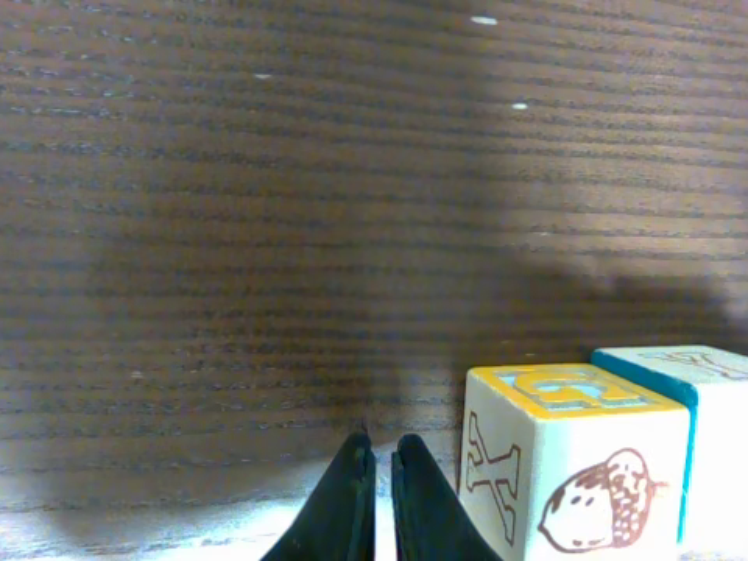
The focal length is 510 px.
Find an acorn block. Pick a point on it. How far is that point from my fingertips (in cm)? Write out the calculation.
Where the fingertips would meet: at (379, 460), depth ≈ 9.5 cm
Acorn block: at (568, 469), depth ≈ 8.0 cm
Forward = object depth - fingertip depth = 8.0 - 9.5 = -1.5 cm
Right of the fingertips ≈ 3.0 cm
Down from the fingertips ≈ -0.4 cm
Distance = √(forward² + right² + down²) = √((-1.5)² + 3.0² + (-0.4)²) = 3.4 cm
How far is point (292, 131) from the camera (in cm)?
9.3
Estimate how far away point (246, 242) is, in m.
0.09
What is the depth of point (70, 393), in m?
0.09
